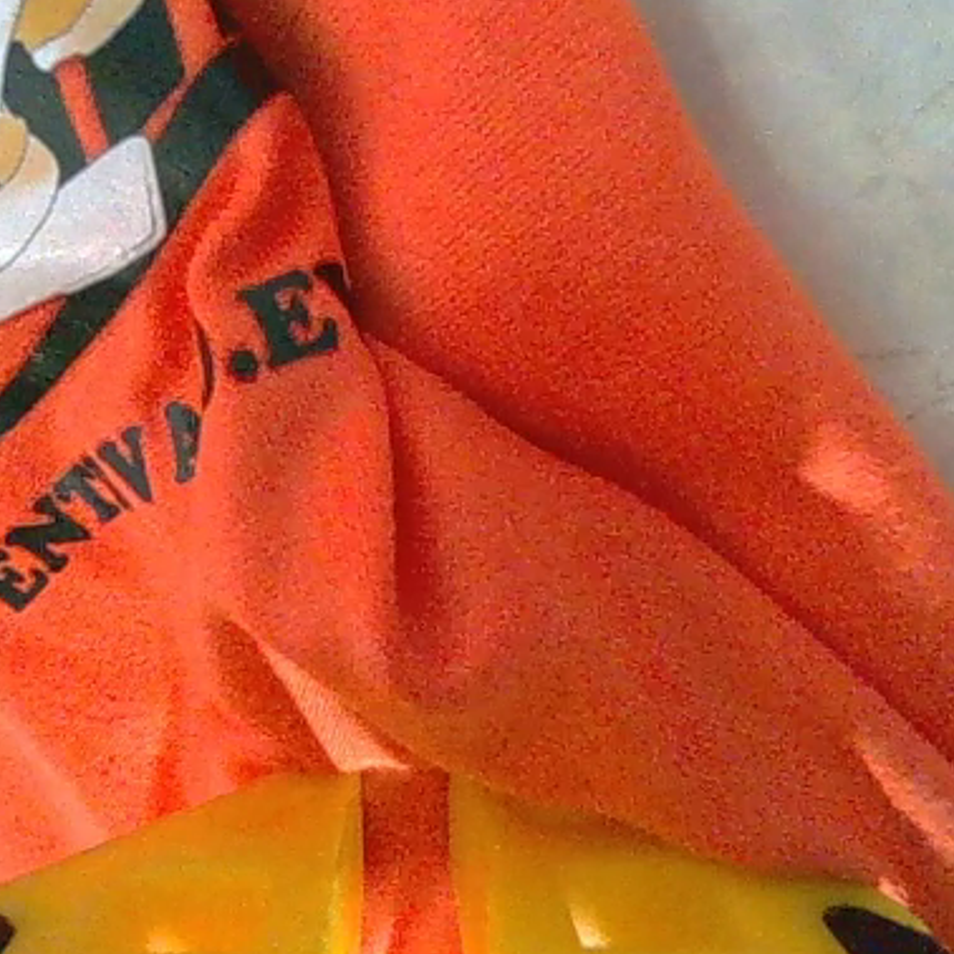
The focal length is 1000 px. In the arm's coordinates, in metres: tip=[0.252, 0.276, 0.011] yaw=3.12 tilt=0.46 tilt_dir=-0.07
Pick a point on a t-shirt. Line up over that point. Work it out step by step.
T-shirt: at (210, 341)
Going straight down, the gripper lands at: (413, 809)
Offset right in the picture ≈ -0.011 m
Offset up in the picture ≈ 0.048 m
Picture right, in the arm's axes = (cos(yaw), sin(yaw)) = (cos(3.12), sin(3.12)) = (-1.000, 0.022)
Picture up, in the arm's axes = (-sin(yaw), cos(yaw)) = (-0.022, -1.000)
Move = offset right × picture right + offset up × picture up = -0.011 × (-1.000, 0.022) + 0.048 × (-0.022, -1.000) = (0.010, -0.048) m
Target = tip + move = (0.252, 0.276) + (0.010, -0.048) = (0.262, 0.228) m
Distance to move = √(0.010² + (-0.048)²) = 0.049 m
Lined up already (within 0.02 m)? 0.049 ≥ 0.02, so no
